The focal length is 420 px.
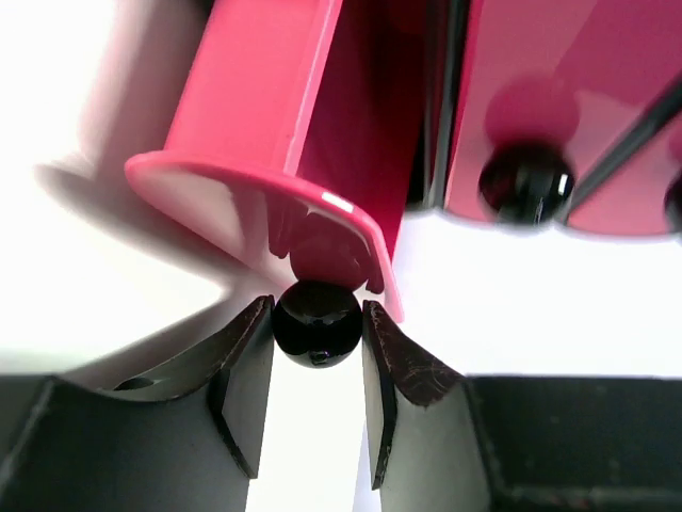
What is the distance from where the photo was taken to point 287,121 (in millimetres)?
80

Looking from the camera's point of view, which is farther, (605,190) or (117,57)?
(605,190)

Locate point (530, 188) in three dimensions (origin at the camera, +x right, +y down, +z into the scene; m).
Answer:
(0.064, -0.023, 0.136)

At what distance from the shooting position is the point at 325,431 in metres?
0.322

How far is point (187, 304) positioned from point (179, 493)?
0.189ft

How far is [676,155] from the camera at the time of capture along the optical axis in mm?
127

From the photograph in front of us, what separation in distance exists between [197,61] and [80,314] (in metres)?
0.058

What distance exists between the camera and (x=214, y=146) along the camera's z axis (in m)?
0.084

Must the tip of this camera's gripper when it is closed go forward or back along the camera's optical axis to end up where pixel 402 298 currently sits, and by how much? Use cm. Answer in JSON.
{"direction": "forward", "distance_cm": 47.2}

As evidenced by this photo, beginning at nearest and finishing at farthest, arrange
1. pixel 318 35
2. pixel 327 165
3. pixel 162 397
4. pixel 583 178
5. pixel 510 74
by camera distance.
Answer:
1. pixel 162 397
2. pixel 318 35
3. pixel 510 74
4. pixel 583 178
5. pixel 327 165

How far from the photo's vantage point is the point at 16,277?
68 mm

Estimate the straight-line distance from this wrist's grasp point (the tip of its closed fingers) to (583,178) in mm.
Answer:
109

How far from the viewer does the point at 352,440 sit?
466mm

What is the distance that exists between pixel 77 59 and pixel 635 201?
19.1 centimetres

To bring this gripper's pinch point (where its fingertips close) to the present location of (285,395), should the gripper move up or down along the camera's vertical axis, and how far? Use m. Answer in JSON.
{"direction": "down", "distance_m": 0.052}

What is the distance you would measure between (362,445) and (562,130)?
517 millimetres

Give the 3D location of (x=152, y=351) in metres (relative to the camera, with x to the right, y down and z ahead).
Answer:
(-0.045, 0.023, 0.105)

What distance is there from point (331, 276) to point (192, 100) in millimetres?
66

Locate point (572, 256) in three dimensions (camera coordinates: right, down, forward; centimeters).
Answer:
(33.0, -0.5, 57.2)

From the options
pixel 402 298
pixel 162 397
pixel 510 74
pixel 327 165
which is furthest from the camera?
pixel 402 298

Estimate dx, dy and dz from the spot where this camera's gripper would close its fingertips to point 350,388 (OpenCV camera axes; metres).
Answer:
(0.022, 0.108, 0.257)

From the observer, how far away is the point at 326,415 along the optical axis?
12.38 inches

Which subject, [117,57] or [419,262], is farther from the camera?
[419,262]

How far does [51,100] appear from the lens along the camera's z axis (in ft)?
0.229

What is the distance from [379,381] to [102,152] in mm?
71

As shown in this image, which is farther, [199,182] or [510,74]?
[510,74]

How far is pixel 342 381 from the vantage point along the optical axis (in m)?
0.363
